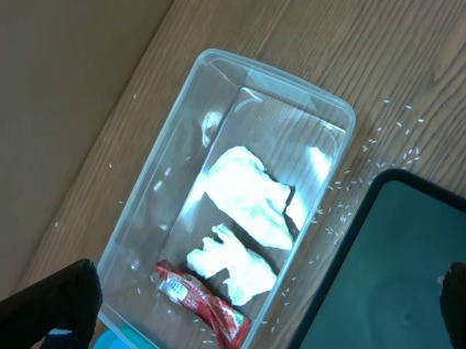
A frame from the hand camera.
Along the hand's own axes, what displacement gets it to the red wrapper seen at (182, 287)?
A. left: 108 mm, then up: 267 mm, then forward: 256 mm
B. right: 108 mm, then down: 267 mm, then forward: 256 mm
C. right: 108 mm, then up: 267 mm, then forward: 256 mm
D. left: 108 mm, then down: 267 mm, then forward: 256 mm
D
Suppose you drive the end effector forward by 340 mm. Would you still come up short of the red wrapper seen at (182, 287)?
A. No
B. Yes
A
